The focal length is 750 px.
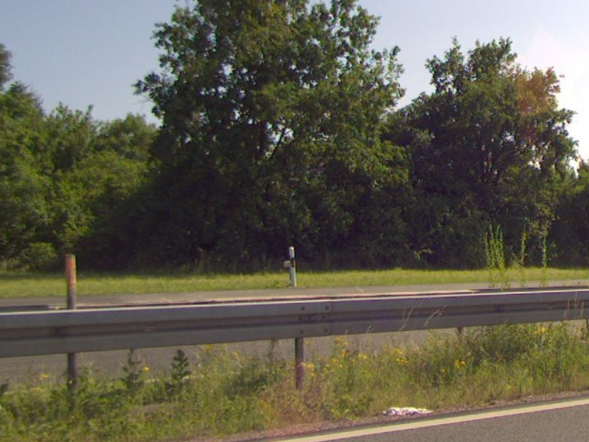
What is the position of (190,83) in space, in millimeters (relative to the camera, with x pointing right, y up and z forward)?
(-3639, 4837, 28985)

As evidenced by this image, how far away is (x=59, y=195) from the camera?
34.6 meters

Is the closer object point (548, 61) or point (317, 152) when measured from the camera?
point (317, 152)

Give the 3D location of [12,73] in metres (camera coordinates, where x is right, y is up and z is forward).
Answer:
(-10.77, 5.58, 32.58)

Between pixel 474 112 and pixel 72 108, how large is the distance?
27.6 m

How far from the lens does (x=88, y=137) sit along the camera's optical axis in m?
47.3

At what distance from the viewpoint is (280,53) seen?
29.8 meters

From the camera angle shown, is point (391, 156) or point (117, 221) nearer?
point (117, 221)

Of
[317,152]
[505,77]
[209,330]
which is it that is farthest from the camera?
[505,77]

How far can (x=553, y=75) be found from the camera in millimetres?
33531

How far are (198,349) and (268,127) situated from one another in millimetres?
24237

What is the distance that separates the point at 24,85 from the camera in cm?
3314

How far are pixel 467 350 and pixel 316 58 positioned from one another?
2375cm

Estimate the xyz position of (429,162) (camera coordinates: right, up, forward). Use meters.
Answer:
(5.66, 2.37, 31.12)

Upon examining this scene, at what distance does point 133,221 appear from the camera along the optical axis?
29.2 meters

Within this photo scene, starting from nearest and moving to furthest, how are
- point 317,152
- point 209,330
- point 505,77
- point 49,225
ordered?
point 209,330 < point 317,152 < point 505,77 < point 49,225

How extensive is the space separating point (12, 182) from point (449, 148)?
55.7ft

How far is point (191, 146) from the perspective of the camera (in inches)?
1254

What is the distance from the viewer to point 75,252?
1348 inches

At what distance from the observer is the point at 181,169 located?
32.6 metres

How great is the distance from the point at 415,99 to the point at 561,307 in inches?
1192

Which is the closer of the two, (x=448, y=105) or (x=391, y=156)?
(x=391, y=156)

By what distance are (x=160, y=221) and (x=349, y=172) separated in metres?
8.84
